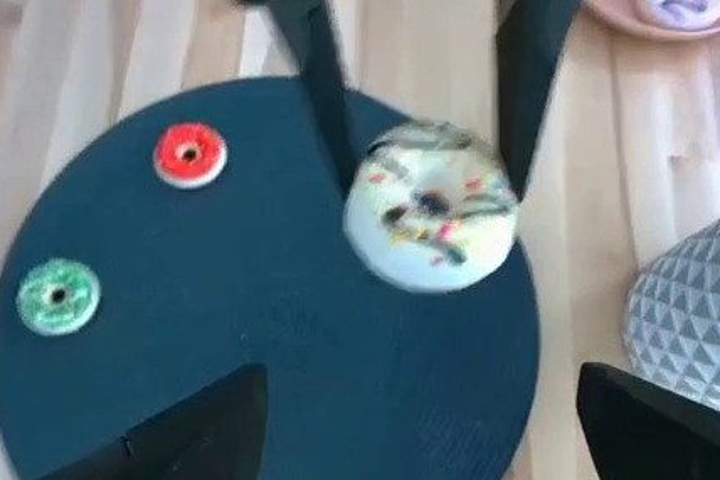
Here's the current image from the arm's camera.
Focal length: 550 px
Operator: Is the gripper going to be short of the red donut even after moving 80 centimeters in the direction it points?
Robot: No.
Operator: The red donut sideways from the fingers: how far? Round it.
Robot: Left: 15 centimeters.
